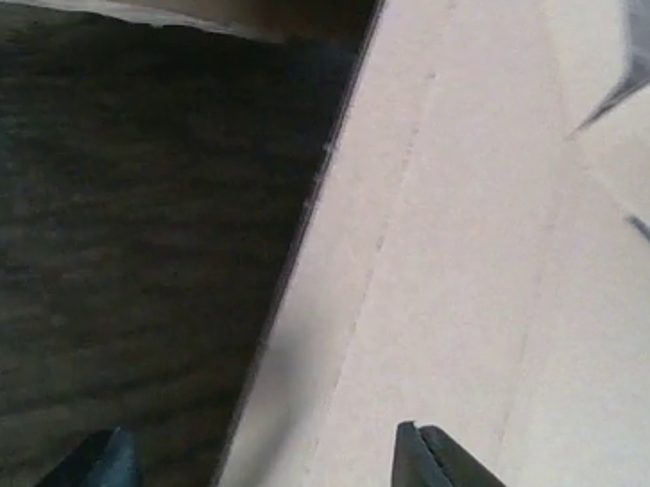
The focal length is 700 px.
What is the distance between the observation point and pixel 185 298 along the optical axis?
0.505ft

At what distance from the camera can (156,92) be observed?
0.484ft

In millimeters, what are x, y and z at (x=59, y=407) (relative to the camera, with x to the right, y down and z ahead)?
(-51, 32, 133)

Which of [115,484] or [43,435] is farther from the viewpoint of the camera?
[43,435]

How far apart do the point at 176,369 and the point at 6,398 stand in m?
0.04

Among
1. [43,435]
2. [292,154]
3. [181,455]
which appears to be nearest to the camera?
[43,435]

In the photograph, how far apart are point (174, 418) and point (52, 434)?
1.11 inches

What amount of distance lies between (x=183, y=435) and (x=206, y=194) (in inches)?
2.12

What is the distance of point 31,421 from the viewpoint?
12.9 centimetres

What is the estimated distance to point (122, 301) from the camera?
143mm

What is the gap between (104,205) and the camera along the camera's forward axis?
0.457 ft

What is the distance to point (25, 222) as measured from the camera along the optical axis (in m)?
0.13

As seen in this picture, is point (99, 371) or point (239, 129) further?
point (239, 129)

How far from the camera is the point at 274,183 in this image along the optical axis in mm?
173

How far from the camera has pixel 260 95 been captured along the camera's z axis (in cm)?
16.9

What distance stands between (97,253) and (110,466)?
2.57 inches

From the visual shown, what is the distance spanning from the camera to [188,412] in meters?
0.15

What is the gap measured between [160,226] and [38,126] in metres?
0.03

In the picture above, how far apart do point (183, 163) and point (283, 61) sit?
0.133 feet

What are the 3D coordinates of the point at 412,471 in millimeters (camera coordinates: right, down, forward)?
(10, 27, 87)

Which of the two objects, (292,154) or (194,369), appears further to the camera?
(292,154)

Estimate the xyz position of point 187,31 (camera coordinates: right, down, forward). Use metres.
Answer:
(-0.031, -0.047, 0.153)

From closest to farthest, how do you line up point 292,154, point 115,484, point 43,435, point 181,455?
point 115,484 < point 43,435 < point 181,455 < point 292,154
